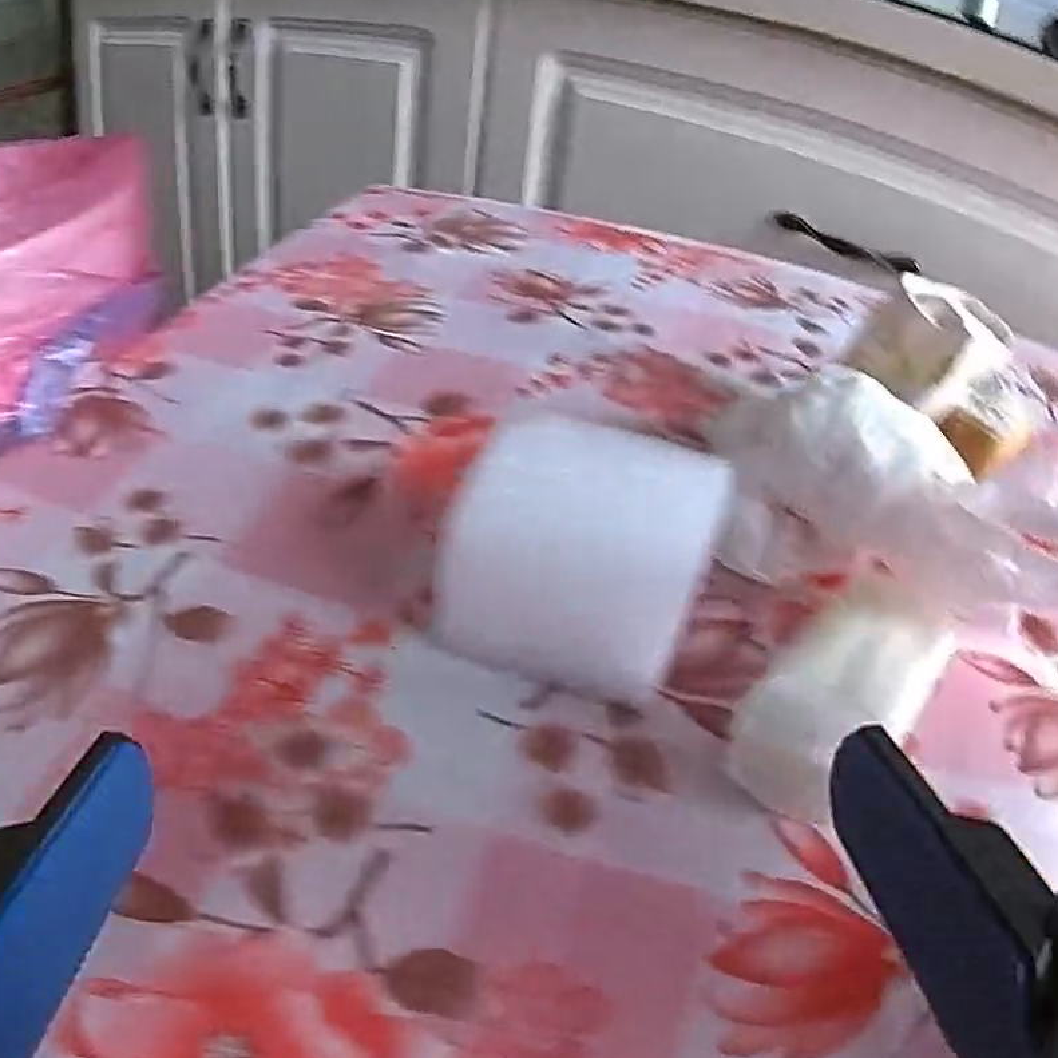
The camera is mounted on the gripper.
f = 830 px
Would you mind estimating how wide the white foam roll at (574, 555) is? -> ~6.6 centimeters.
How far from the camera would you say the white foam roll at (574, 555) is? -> ~20.7 centimeters.
